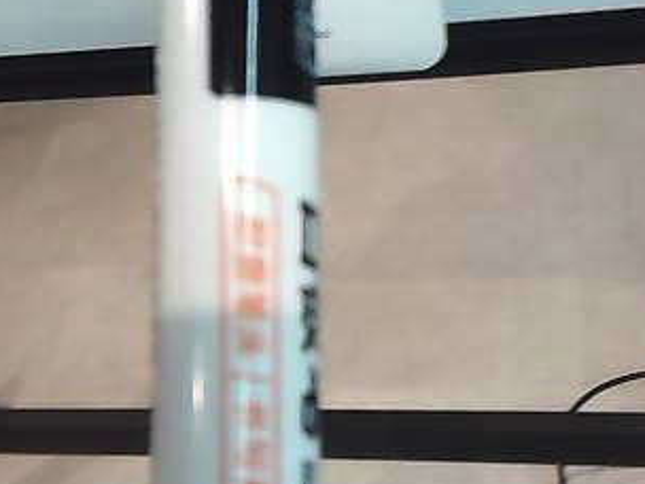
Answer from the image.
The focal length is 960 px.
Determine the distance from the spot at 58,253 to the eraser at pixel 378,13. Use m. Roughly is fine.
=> about 1.17 meters
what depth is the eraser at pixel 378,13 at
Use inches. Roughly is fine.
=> about 18 inches
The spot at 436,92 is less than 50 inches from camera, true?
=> no
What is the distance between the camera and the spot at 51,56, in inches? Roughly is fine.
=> about 21 inches
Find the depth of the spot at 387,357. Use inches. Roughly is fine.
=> about 48 inches
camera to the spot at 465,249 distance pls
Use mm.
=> about 1324 millimeters
